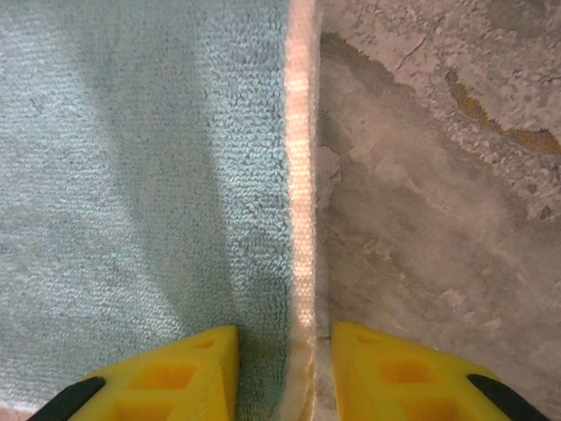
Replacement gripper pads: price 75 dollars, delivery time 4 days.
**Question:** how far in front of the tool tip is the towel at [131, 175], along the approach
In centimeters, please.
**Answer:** around 2.2 cm

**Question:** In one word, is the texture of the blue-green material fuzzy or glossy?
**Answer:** Fuzzy

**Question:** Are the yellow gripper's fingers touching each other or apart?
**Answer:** The yellow fingers are apart, with a gap between them.

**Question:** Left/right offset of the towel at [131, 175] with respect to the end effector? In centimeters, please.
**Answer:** left 4.3 cm

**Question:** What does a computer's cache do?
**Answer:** It keeps frequently used data close at hand so it can be accessed faster.

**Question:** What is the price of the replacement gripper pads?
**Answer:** 75 dollars

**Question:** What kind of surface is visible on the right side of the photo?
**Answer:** A rough, worn grey surface

